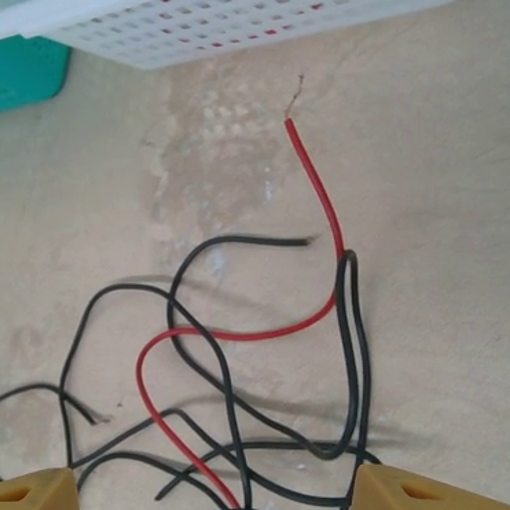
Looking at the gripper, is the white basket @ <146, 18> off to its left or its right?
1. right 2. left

2

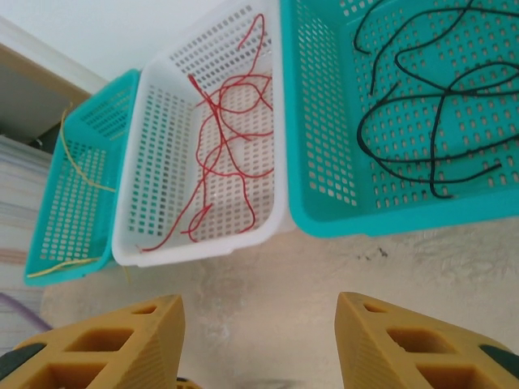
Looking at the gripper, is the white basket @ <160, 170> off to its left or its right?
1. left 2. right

1

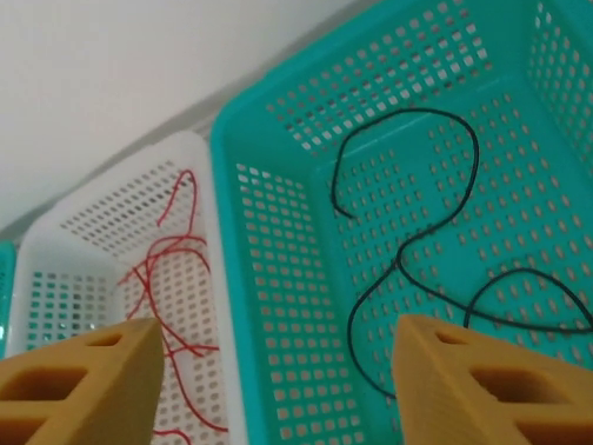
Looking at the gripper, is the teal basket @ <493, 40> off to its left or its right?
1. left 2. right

2

